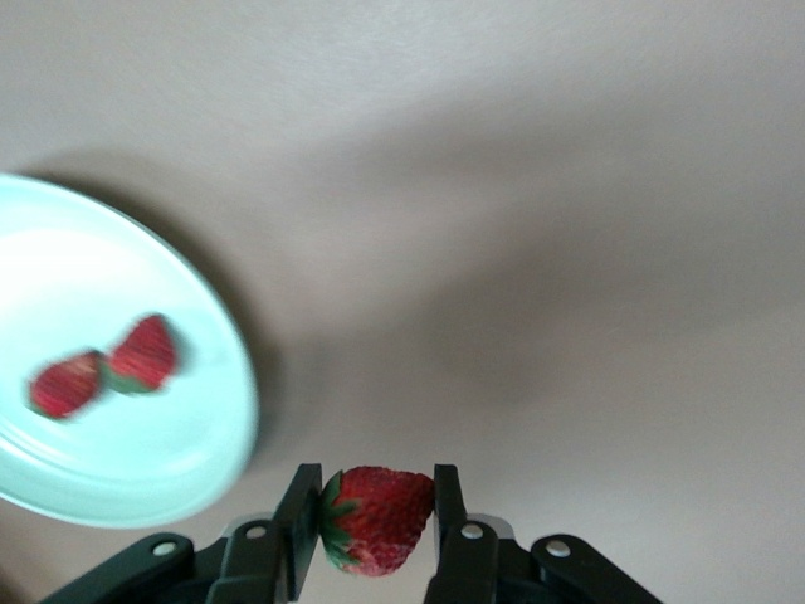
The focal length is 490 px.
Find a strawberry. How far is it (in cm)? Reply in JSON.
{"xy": [375, 508], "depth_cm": 14.0}
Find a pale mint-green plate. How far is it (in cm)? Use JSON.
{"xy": [144, 459], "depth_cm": 27.9}
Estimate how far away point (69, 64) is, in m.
0.203
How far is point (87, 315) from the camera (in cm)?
24.6
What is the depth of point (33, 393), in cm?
24.5
